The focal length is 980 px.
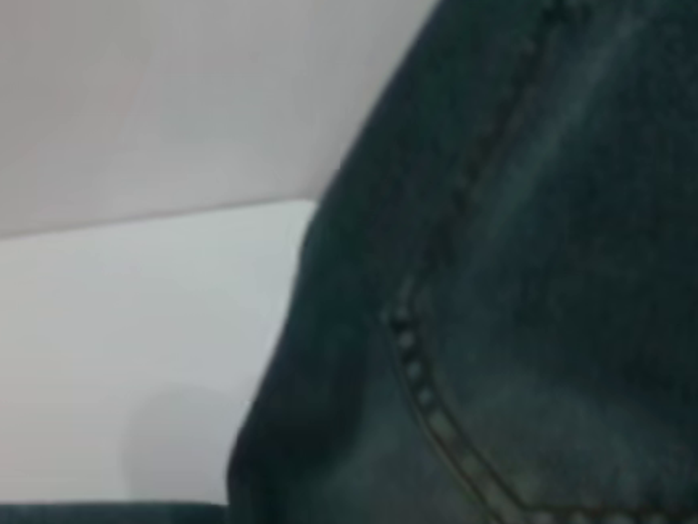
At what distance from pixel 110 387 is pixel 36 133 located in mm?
156

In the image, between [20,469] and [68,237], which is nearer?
[20,469]

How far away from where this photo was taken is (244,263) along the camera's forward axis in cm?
54.8

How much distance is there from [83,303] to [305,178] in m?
0.285

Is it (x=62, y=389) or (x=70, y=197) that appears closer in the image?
(x=62, y=389)

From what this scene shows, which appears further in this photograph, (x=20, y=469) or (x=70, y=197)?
(x=70, y=197)

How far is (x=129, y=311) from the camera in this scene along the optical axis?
44.4 centimetres

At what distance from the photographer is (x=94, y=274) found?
473 millimetres

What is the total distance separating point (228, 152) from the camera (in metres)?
0.605

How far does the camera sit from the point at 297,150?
0.670 metres

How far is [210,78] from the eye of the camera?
21.99 inches

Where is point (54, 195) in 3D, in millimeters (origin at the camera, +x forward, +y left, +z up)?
(498, 149, 34)

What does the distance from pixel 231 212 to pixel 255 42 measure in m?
0.116

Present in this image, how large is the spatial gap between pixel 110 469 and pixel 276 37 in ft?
1.107

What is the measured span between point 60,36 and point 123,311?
5.19 inches

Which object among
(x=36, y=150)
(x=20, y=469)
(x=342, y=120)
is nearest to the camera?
(x=20, y=469)

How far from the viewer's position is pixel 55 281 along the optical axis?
45.3 cm

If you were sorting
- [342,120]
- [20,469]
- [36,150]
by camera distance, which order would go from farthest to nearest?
1. [342,120]
2. [36,150]
3. [20,469]

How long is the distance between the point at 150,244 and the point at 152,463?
21.7 cm

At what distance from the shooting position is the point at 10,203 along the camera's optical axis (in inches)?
18.75

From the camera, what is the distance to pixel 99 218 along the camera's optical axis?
0.535m

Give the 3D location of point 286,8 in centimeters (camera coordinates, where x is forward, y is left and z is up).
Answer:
(58.8, 3.8, 15.3)

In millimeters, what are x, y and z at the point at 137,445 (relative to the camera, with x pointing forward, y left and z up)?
(344, 73, -63)
